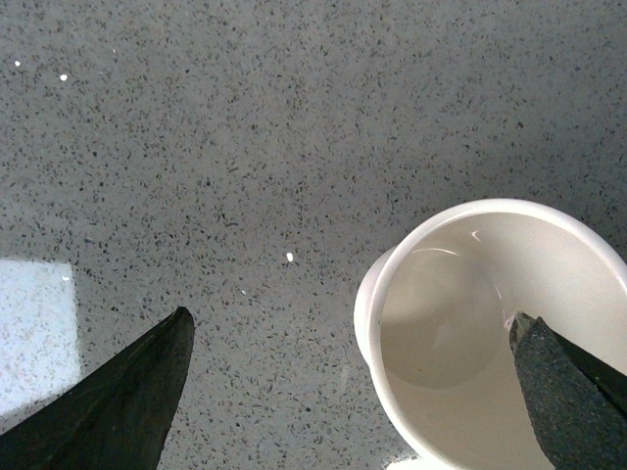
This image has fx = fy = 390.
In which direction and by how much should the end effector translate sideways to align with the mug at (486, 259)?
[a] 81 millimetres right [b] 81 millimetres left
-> a
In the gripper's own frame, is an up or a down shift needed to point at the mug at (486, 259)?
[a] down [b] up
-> a
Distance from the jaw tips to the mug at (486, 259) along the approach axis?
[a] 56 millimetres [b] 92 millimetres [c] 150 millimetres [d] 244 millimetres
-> b
